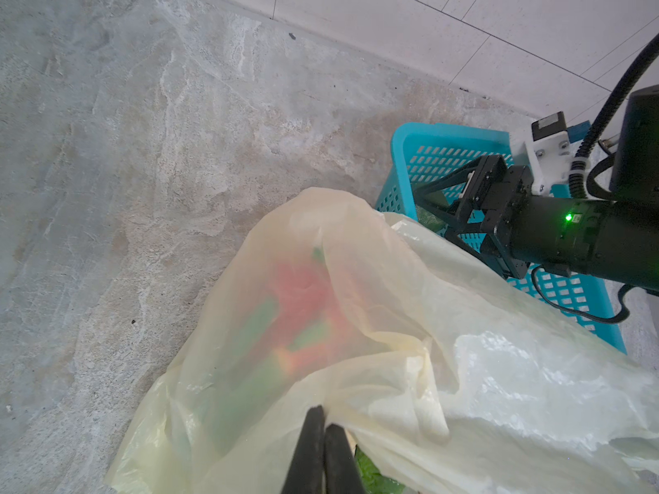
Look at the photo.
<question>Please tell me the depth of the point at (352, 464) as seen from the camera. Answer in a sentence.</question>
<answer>It's about 0.066 meters away.</answer>
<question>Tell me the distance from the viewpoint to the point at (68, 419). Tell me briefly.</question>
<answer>0.209 meters or so.</answer>
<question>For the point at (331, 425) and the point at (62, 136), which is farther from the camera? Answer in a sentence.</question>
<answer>The point at (62, 136) is further.</answer>
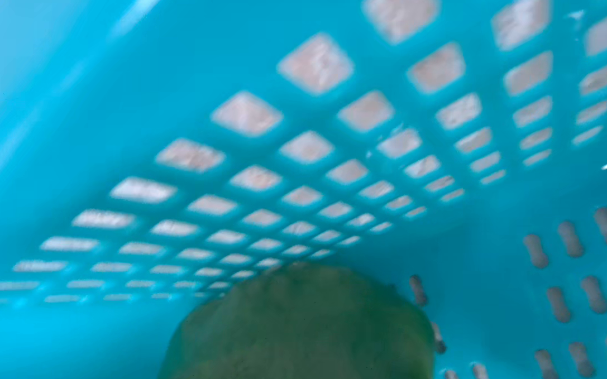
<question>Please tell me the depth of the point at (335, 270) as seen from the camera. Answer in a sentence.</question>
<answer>It's about 0.107 meters away.</answer>
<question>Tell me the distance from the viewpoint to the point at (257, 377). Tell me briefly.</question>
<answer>0.089 meters or so.</answer>
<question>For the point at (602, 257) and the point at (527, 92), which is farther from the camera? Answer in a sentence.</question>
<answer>The point at (602, 257) is further.</answer>
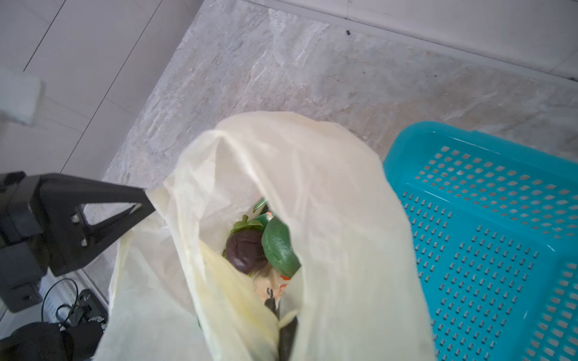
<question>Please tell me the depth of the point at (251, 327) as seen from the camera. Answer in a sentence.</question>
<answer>It's about 0.105 meters away.</answer>
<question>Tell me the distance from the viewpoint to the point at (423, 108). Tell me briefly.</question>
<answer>0.336 meters or so.</answer>
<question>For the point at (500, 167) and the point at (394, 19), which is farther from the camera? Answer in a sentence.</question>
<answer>The point at (394, 19) is further.</answer>
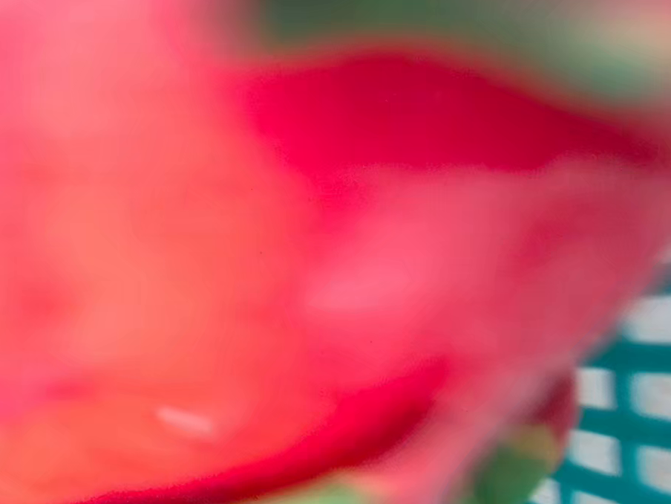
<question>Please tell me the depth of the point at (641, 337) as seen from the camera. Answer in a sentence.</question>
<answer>It's about 0.093 meters away.</answer>
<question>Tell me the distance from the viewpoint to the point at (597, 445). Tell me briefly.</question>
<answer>0.099 meters or so.</answer>
